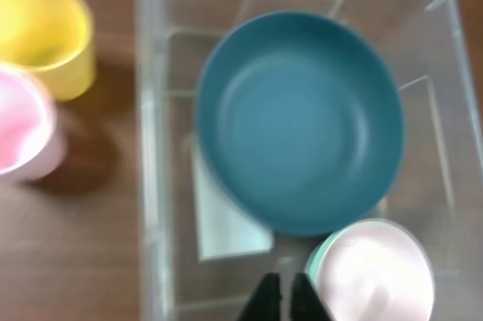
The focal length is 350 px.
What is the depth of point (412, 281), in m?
0.35
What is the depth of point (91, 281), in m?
0.30
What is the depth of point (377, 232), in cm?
35.5
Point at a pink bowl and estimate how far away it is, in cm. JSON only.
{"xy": [372, 300], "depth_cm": 35.9}
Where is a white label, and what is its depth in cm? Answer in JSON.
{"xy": [226, 225], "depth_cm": 34.6}
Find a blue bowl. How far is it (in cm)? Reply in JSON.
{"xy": [300, 122], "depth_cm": 36.7}
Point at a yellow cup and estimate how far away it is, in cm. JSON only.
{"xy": [25, 29], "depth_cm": 28.3}
